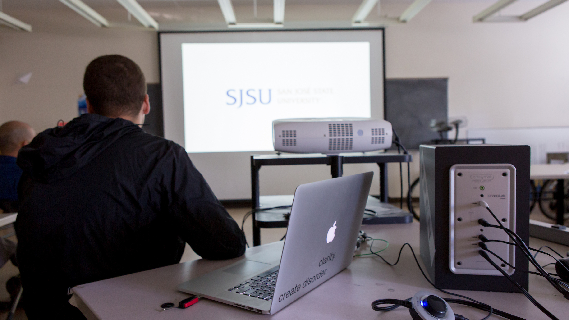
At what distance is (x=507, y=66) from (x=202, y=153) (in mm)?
4109

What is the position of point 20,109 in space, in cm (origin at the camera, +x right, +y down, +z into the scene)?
(-336, -65, 430)

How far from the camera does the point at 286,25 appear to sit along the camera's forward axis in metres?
3.89

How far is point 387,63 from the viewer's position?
4340 mm

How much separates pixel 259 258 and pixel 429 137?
4001 millimetres

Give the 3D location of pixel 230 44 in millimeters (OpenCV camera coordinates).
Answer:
(-671, -1434, 4191)

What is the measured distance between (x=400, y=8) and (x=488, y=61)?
1.33 meters

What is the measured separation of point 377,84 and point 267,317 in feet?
13.4

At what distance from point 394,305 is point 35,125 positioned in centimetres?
503

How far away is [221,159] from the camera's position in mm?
4316

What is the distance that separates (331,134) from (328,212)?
24.8 inches

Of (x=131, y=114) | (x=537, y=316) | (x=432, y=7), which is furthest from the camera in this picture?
(x=432, y=7)

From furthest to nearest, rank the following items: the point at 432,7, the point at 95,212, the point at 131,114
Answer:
the point at 432,7 → the point at 131,114 → the point at 95,212

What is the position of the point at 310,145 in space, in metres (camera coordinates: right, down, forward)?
(0.10, -0.06, 1.32)

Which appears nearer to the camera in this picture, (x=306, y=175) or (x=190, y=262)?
(x=190, y=262)

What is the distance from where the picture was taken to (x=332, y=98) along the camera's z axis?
4.27 metres

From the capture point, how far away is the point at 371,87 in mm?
4293

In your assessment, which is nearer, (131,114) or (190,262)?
(190,262)

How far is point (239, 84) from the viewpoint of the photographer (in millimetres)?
4219

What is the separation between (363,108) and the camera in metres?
4.30

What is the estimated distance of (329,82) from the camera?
4258 mm

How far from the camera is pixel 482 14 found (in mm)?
3494

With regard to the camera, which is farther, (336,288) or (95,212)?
(95,212)
